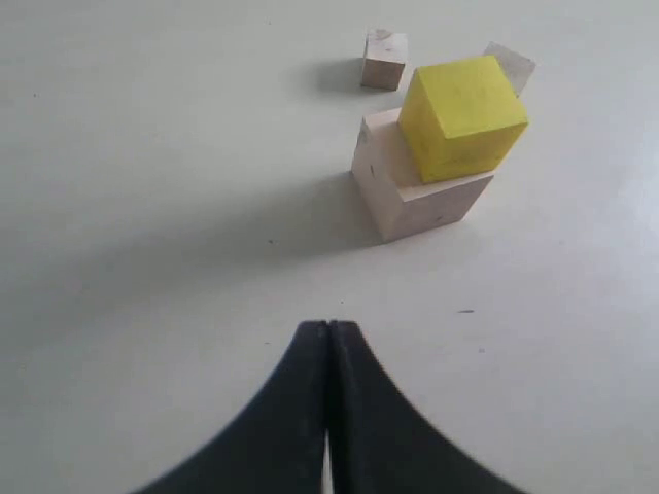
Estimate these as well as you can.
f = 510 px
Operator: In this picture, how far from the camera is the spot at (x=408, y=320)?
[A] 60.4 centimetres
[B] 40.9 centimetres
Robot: B
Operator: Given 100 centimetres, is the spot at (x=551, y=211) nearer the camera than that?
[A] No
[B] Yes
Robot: B
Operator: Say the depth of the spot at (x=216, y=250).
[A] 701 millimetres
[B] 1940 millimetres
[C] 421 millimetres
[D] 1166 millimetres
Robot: C
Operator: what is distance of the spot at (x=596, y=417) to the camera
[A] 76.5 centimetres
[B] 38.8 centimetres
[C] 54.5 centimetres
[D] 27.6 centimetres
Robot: B
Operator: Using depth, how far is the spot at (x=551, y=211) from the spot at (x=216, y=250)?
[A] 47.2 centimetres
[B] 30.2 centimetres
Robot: B
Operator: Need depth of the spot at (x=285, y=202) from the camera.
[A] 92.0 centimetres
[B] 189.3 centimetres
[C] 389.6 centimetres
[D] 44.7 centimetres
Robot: D
